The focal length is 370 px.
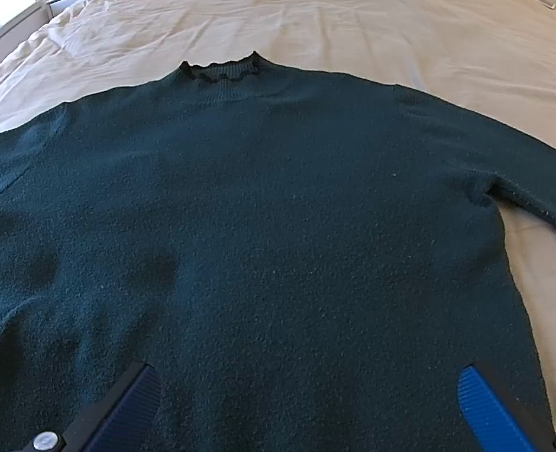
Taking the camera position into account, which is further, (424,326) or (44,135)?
(44,135)

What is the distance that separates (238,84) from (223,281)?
24.4 centimetres

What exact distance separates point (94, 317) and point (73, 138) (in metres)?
0.225

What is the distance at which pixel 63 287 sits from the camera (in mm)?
230

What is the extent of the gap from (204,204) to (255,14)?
474 mm

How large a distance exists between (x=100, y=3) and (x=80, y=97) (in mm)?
569

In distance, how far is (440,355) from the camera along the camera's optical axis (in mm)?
192

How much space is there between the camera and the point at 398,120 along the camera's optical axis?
0.325 m

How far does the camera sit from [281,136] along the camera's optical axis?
310 millimetres

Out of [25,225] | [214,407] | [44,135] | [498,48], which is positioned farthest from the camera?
[498,48]

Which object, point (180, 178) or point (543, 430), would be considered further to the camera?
point (180, 178)

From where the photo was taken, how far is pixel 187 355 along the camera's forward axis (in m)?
0.195

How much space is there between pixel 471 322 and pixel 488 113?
0.292 m

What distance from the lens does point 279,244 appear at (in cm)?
24.9

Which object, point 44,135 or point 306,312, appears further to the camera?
point 44,135

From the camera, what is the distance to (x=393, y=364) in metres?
0.191

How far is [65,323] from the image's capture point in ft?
0.681

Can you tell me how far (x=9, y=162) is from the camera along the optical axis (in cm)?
33.2

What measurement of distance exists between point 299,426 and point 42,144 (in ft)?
1.262

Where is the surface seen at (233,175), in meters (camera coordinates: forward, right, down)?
(0.287, -0.036, -0.040)

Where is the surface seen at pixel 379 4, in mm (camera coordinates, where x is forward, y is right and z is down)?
(627, 196, -460)

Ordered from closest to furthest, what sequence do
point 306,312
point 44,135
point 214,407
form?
point 214,407
point 306,312
point 44,135

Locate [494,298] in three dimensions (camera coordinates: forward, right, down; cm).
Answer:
(21.3, 14.7, 4.7)
